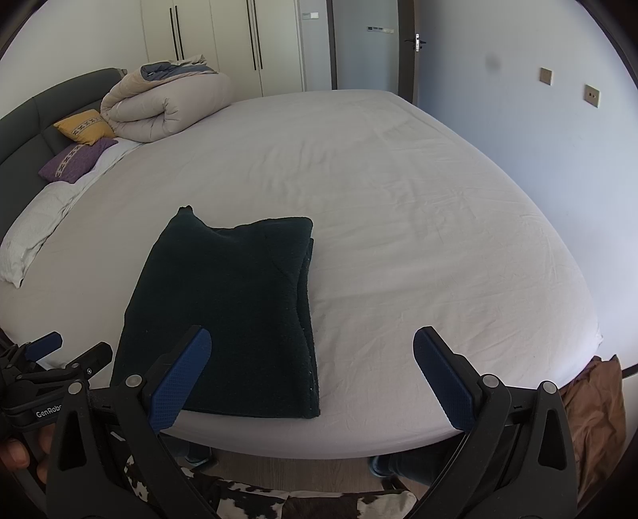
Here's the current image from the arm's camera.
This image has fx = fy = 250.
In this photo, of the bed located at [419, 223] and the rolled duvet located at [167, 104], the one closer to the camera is the bed.
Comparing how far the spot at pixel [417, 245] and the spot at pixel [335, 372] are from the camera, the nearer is the spot at pixel [335, 372].
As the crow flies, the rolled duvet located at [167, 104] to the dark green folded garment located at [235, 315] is 1.041 meters.
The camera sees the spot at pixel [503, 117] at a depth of 0.875 meters.
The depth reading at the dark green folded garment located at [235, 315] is 0.240 meters.
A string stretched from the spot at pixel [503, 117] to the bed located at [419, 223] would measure 1.264 meters.
